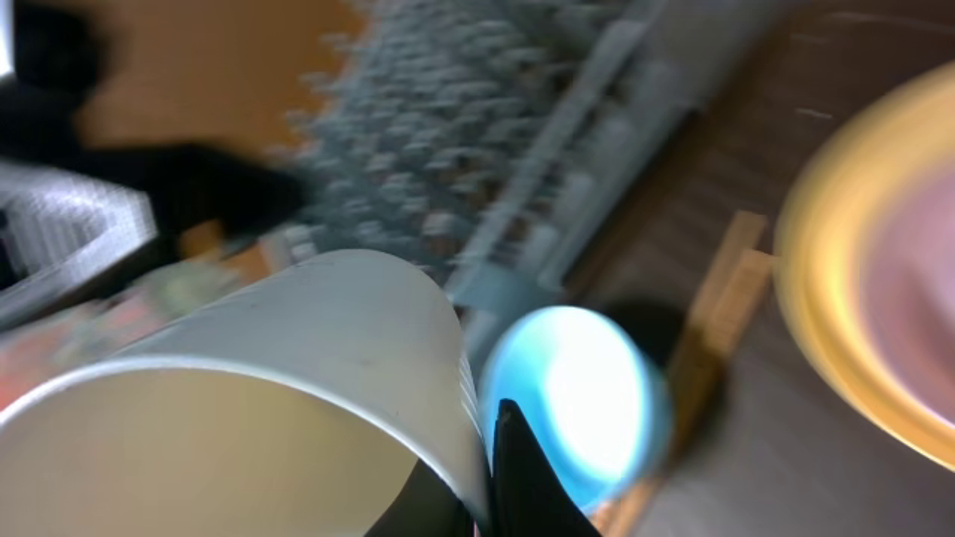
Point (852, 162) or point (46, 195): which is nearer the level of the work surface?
point (852, 162)
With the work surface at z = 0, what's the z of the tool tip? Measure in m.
0.225
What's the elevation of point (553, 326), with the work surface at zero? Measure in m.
0.037
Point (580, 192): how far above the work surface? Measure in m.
0.050
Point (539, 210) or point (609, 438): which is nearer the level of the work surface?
point (609, 438)
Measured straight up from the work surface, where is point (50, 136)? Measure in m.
0.293
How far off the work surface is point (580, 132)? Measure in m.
0.077
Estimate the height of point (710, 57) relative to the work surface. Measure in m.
0.026
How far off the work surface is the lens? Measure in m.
0.299
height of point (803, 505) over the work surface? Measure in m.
0.000
